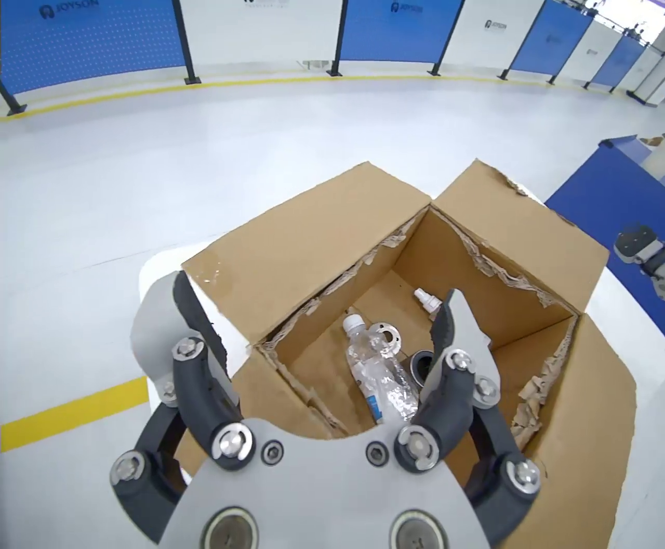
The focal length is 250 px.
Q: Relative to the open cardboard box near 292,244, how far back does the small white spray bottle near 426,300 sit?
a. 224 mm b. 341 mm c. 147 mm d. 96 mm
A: c
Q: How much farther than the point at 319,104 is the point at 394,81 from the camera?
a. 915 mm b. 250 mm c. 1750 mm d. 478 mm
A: d
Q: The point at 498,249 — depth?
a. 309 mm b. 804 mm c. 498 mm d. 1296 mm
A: a
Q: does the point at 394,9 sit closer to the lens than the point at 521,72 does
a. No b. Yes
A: b
